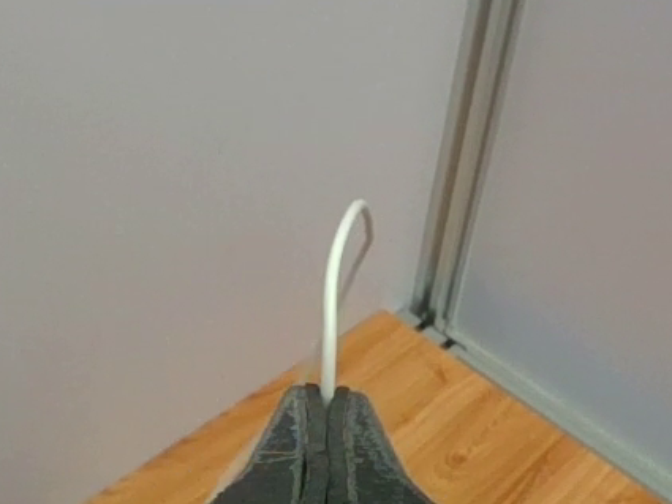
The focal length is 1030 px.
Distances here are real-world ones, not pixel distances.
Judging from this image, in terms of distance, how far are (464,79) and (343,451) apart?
2.293ft

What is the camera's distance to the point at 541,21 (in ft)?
2.451

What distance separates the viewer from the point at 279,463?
110mm

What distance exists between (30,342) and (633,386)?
0.476 meters

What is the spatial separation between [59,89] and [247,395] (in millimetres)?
352

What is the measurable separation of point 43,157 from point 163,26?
93 mm

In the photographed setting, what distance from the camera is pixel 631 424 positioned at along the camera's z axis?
0.833 m

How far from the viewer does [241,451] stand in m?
0.759

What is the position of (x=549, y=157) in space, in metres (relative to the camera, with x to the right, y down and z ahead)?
(0.163, -0.072, 0.790)

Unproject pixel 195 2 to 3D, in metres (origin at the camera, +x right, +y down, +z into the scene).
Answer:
(-0.075, -0.133, 0.554)

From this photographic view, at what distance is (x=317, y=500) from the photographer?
10.0cm

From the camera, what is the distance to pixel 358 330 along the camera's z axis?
34.37 inches

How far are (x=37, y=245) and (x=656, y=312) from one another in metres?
0.463

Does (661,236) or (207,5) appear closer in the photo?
(207,5)

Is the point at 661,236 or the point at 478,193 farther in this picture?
the point at 478,193

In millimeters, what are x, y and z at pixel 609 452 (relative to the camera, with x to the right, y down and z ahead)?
(219, 162, 818)

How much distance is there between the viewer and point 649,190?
29.12 inches

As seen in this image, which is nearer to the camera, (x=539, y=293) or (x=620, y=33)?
(x=620, y=33)

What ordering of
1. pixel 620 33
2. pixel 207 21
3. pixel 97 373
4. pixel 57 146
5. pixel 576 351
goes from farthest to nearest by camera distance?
pixel 576 351 > pixel 620 33 > pixel 97 373 > pixel 207 21 > pixel 57 146

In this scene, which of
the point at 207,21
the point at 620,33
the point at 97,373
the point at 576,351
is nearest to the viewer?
the point at 207,21

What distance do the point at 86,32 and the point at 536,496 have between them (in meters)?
0.464

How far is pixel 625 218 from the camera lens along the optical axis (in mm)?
762

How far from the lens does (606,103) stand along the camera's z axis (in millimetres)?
735
